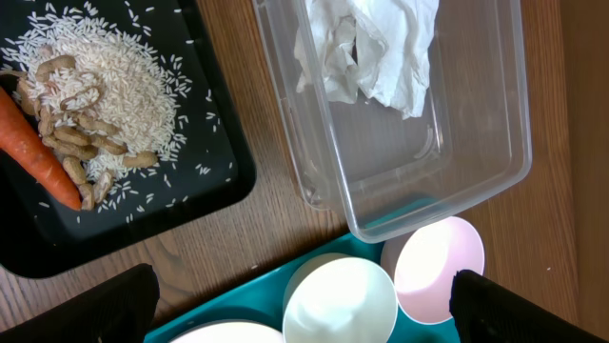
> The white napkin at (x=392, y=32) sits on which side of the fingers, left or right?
right
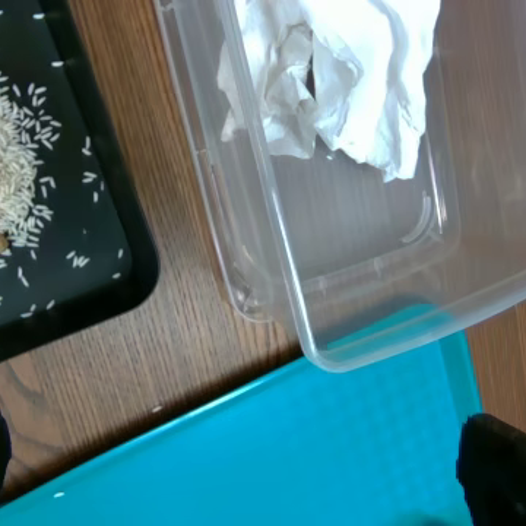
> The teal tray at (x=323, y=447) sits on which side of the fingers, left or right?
right
